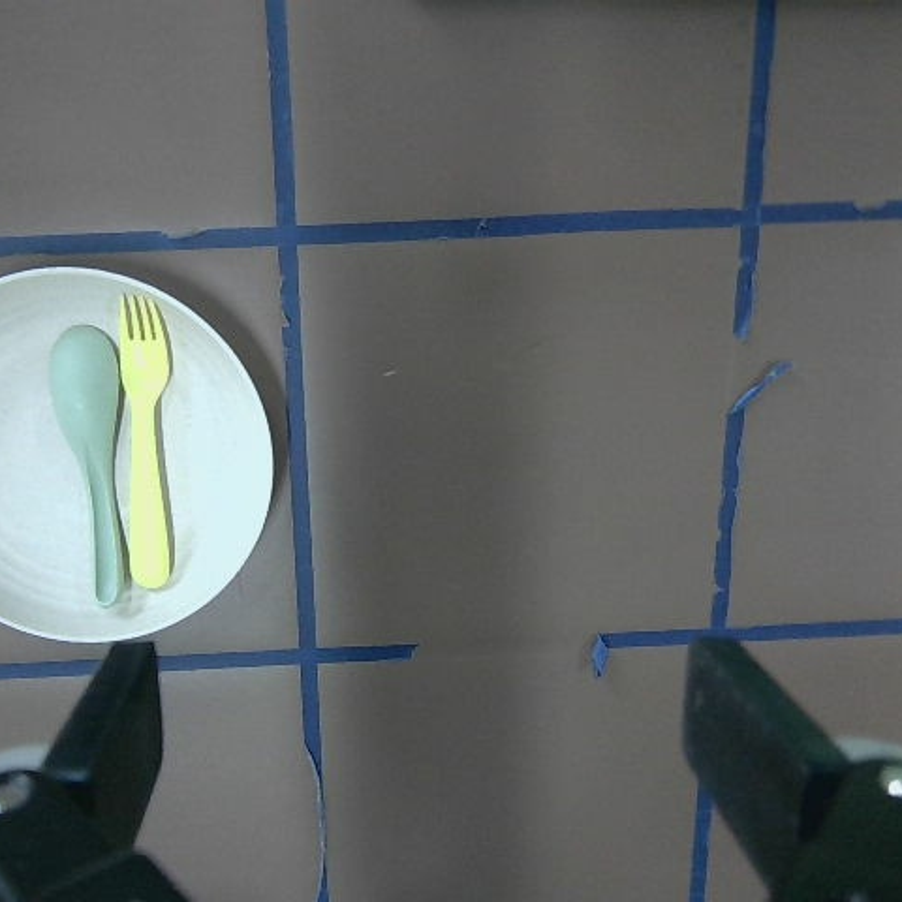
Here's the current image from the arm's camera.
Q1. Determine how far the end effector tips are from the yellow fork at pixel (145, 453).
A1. 32.8 centimetres.

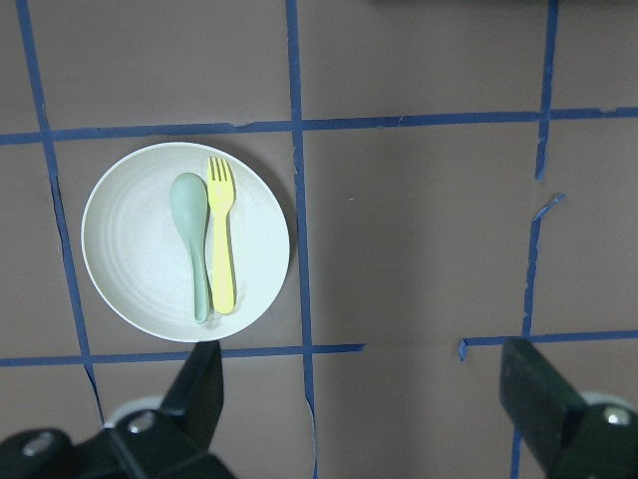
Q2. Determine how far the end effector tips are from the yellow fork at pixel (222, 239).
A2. 32.3 centimetres.

